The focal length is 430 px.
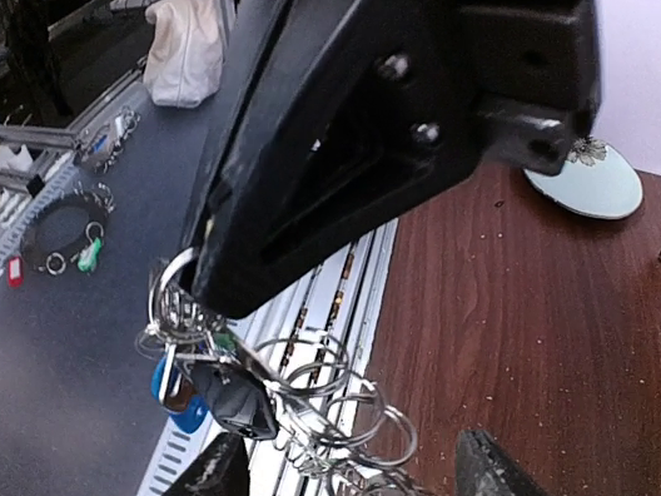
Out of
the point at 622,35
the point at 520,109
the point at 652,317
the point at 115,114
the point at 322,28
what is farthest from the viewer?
the point at 115,114

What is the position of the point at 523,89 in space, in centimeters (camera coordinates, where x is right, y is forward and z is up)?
(4.5, 8.6, 3.6)

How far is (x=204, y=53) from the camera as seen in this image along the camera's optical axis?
23.79 inches

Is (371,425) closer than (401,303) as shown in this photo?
Yes

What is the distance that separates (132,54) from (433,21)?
3.154 m

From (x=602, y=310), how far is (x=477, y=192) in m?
0.215

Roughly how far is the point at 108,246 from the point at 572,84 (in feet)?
1.684

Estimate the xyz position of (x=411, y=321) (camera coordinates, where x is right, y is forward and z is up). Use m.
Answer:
(0.078, 0.405, -0.072)

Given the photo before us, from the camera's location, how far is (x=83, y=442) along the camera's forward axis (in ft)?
1.058

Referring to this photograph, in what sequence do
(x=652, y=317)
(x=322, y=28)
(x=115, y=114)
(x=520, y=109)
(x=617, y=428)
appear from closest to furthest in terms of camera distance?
(x=322, y=28), (x=520, y=109), (x=617, y=428), (x=652, y=317), (x=115, y=114)

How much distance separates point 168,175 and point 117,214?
0.294 feet

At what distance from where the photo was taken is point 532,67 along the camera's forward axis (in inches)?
3.11

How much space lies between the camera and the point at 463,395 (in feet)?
1.160

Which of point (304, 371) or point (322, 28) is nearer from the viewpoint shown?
point (322, 28)

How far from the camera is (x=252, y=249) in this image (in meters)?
0.086

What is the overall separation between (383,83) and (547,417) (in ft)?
1.187

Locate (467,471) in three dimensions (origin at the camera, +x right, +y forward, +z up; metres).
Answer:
(0.029, 0.081, -0.049)

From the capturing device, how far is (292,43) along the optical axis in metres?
0.075

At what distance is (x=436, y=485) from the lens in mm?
304

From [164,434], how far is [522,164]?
0.358 meters

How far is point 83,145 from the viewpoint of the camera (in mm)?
606

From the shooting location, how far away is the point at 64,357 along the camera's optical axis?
0.377 m

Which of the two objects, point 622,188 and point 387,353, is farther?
point 622,188
